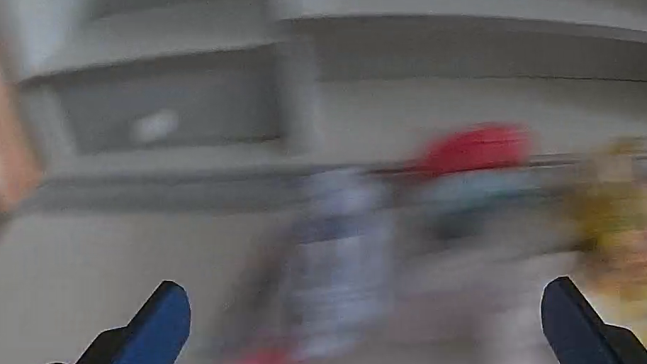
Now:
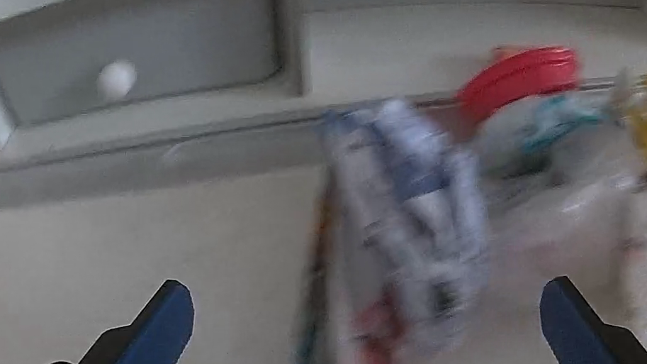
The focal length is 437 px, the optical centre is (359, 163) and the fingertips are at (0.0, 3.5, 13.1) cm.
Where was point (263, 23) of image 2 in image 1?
[274, 92]
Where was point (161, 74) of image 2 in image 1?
[191, 125]
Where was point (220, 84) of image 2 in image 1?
[240, 137]
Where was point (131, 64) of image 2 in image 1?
[166, 115]
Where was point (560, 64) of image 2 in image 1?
[500, 143]
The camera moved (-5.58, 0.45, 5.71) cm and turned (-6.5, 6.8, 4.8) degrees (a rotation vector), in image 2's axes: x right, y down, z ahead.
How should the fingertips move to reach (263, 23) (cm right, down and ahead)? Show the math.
Match in image 1: (274, 92)
Lens distortion: small
Corrected for the turn = (274, 92) rotated by (6.5, -6.8, -4.8) degrees = (208, 47)
Shift in x = 208 − 263 = -55 px
Pixels from centre = 208 − 359 = -151 px
Depth = (focal length × move right − pixels from centre × move ahead) ÷ shift = (437 × (-5.58) − (-151) × 5.71) ÷ (-55) = (-2438.46 − (-862.21)) ÷ (-55) = -1576.25 ÷ (-55) = 28.7 cm
Right of the camera ≈ -6.7 cm
Down from the camera ≈ -9.7 cm
Offset = (right, down, depth) − fingertips = (-6.7, -9.7, 28.7) − (0.0, 3.5, 13.1) = (-6.7, -13.2, 15.6) cm
Between the fingers? no
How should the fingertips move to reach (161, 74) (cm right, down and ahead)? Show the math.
Match in image 1: (191, 125)
Lens distortion: too large to triangulate
Estimated depth ≈ 28.6 cm
Right of the camera ≈ -14.3 cm
Down from the camera ≈ -6.3 cm
Offset = (right, down, depth) − fingertips = (-14.3, -6.3, 28.6) − (0.0, 3.5, 13.1) = (-14.3, -9.8, 15.5) cm
Between the fingers? no
